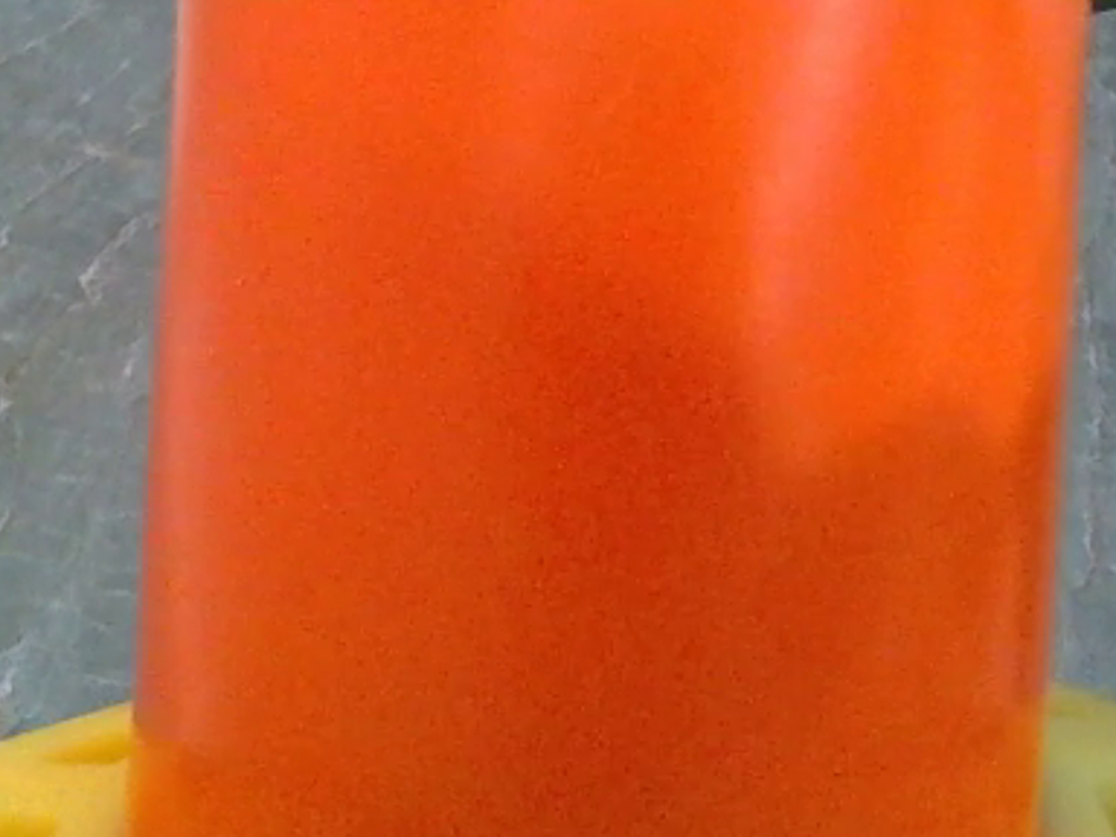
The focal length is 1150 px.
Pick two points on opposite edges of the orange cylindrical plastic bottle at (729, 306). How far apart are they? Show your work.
Physical span ≈ 4.8 cm
Endpoints: (168, 273), (1064, 326)
Span in the image = sqrt((1064 - 168)^2 + (326 - 273)^2) = 898 px
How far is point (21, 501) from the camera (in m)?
0.334
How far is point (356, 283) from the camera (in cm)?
5.3
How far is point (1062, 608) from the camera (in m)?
0.323
